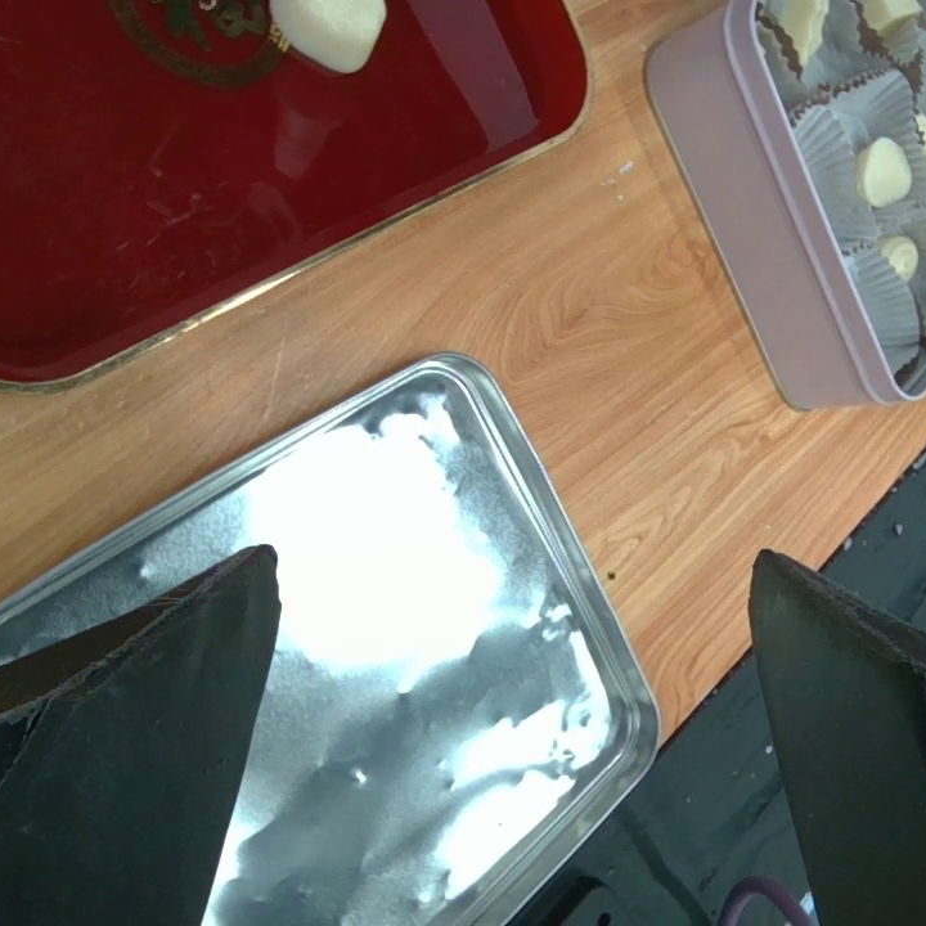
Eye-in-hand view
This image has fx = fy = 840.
Input: left or right of the gripper, the red tray seen at (70, 175)? Format: JSON
Output: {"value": "left"}
Input: the shiny silver rectangular metal tray seen at (458, 724) less than 80 mm from the end effector fingertips
Format: JSON
Output: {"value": false}
Input: How far ahead along the tool axis is the red tray seen at (70, 175) from the TCP? Report lengths in millimetres. Format: JSON
Output: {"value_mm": 129}
